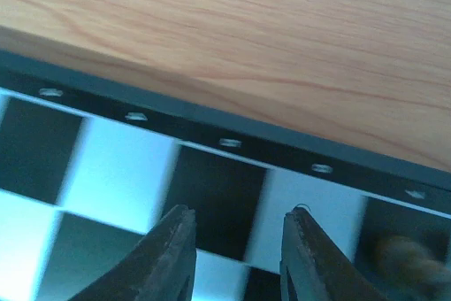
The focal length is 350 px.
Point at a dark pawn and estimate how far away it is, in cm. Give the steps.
Position in the image: (406, 263)
Edge pixels: (405, 292), (432, 257)
Size in pixels = sqrt((432 - 405)^2 + (292 - 257)^2) = 44 px
Real size: about 1.2 cm
Depth = focal length * real size / size in pixels = 350 * 1.2 / 44 = 9.5 cm
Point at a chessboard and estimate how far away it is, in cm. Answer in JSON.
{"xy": [62, 184], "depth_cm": 11.6}
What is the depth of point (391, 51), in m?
0.137
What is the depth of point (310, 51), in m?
0.137
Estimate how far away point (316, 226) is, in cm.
7.7
